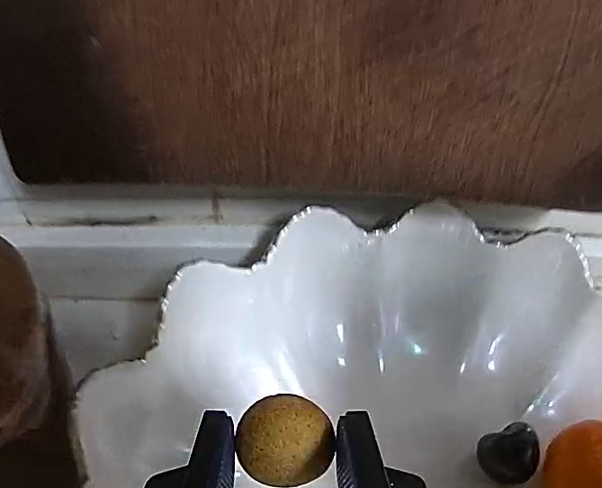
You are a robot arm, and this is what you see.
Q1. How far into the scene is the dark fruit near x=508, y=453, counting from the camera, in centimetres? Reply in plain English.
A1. Seen from the camera, the dark fruit near x=508, y=453 lies at a depth of 21.4cm.

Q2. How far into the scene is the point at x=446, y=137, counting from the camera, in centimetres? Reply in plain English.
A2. Seen from the camera, the point at x=446, y=137 lies at a depth of 20.0cm.

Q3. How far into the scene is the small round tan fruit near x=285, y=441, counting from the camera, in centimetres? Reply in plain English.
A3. Seen from the camera, the small round tan fruit near x=285, y=441 lies at a depth of 11.3cm.

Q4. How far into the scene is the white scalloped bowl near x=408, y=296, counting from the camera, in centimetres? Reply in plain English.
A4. Seen from the camera, the white scalloped bowl near x=408, y=296 lies at a depth of 26.0cm.

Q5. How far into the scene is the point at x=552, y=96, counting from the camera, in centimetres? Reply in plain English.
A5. Seen from the camera, the point at x=552, y=96 lies at a depth of 18.4cm.

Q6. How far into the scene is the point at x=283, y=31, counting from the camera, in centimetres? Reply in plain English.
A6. Seen from the camera, the point at x=283, y=31 lies at a depth of 17.1cm.

